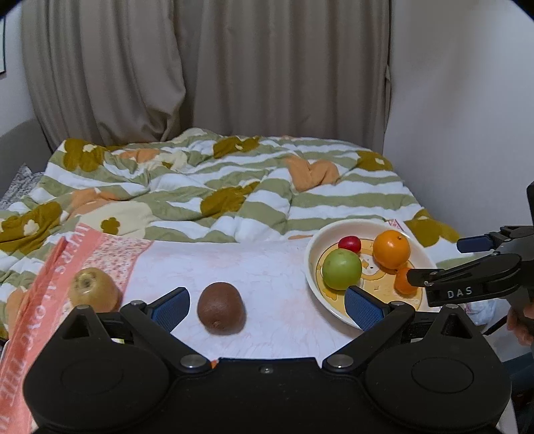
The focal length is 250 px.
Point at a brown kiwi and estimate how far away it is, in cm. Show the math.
Location: (221, 307)
Edge pixels: (197, 315), (244, 303)
Apparent size = √((244 - 197)² + (315 - 303)²) = 49 px
True size ≈ 5.5 cm
Distance = focal length × true size / apparent size = 250 × 5.5 / 49 = 28.1 cm
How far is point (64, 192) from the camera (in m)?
0.781
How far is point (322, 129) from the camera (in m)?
1.353
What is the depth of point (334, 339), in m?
0.265
